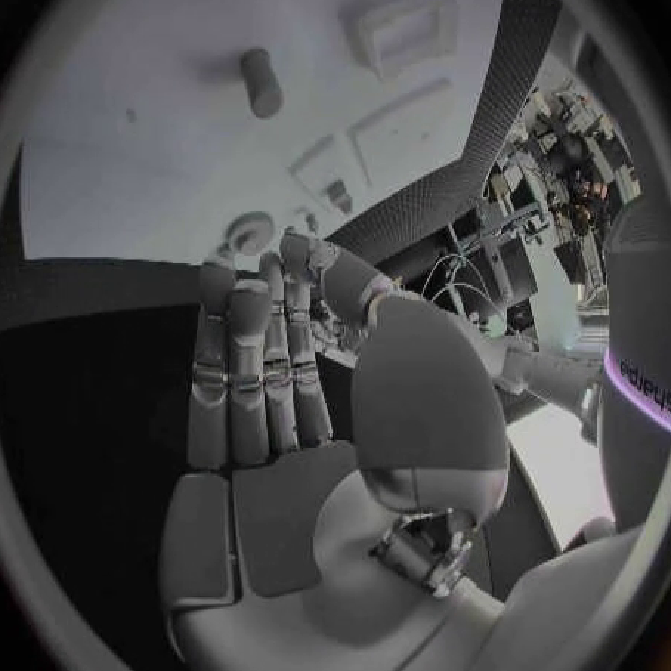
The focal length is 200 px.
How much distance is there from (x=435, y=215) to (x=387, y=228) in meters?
0.161

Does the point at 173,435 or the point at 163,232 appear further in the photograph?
the point at 173,435

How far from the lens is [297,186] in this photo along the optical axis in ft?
0.638

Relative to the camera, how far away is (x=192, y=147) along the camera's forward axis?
3.65 inches

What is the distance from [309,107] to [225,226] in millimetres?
137

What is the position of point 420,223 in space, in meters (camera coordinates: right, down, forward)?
(0.236, -0.246, 0.488)

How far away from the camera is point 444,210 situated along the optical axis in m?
0.455

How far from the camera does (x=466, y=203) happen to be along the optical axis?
447mm

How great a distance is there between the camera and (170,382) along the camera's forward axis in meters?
0.265

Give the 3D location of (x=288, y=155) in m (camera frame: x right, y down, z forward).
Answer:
(-0.042, -0.130, 0.149)

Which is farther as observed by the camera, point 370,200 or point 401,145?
point 370,200

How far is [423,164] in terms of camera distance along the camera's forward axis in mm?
237

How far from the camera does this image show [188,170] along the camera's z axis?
0.107 m

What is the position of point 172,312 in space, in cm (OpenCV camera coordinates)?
(-29.6, -3.2, 28.7)

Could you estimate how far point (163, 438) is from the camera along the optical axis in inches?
9.32

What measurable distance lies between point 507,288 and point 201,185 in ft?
4.688

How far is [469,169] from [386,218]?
0.194 metres

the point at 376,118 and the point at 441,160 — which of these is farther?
the point at 441,160

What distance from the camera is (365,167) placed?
207 mm

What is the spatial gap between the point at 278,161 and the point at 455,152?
0.885ft

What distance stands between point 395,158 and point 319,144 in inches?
4.39
